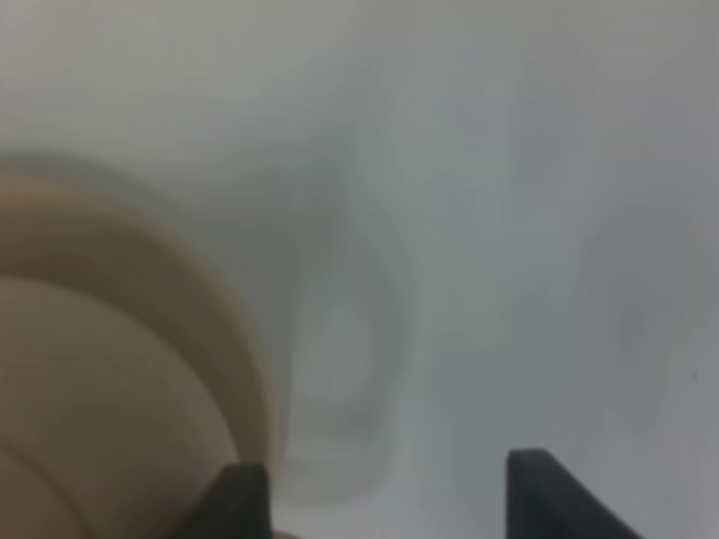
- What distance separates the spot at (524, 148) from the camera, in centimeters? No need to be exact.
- Depth: 19cm.
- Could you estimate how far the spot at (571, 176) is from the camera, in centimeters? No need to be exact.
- It's 20cm away.
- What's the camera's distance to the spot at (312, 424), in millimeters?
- I'd say 192mm.
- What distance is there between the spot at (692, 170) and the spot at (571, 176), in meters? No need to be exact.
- Straight line: 0.03m.
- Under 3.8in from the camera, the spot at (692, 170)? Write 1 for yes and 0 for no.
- 0
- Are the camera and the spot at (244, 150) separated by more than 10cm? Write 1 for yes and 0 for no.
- 1
